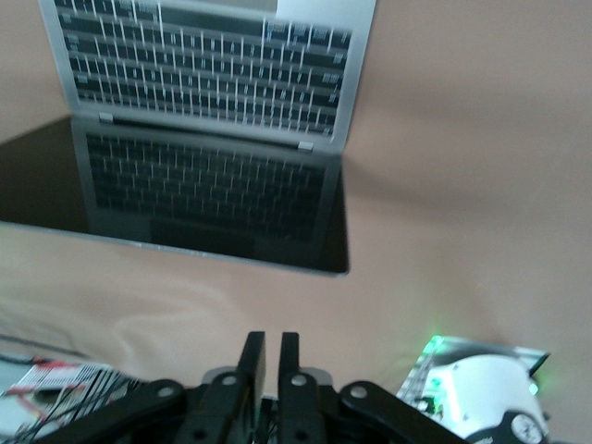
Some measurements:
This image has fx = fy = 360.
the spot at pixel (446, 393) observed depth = 58.6 centimeters
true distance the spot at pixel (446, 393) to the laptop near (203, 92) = 58.1 centimeters
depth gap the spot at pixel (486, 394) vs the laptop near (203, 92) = 17.7 centimeters
